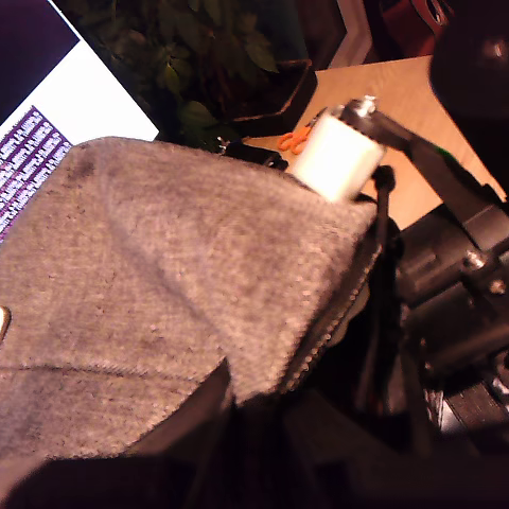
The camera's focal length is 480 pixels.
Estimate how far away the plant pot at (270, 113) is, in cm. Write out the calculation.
True size: about 13.7 cm
Edges: (251, 136), (311, 65)
Size in pixels = sqrt((311 - 251)^2 + (136 - 65)^2) = 93 px
Depth = focal length * true size / size in pixels = 480 * 13.7 / 93 = 70.7 cm
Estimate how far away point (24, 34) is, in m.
0.507
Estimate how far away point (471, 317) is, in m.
0.180
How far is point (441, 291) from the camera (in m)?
0.183
